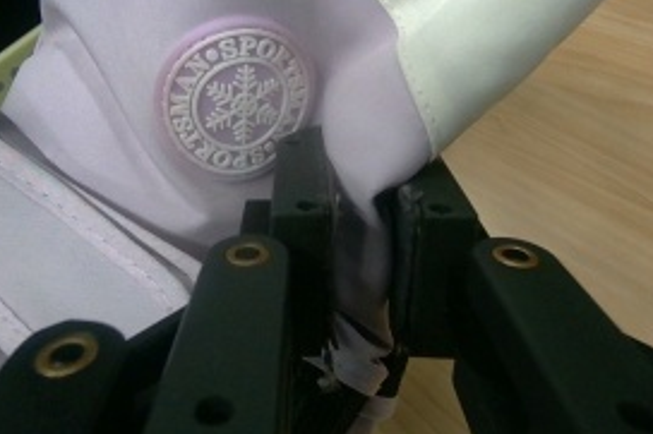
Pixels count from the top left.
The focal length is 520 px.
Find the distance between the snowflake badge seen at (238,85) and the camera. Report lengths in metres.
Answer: 0.084 m
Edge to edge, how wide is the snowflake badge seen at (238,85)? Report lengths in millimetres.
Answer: 21 mm
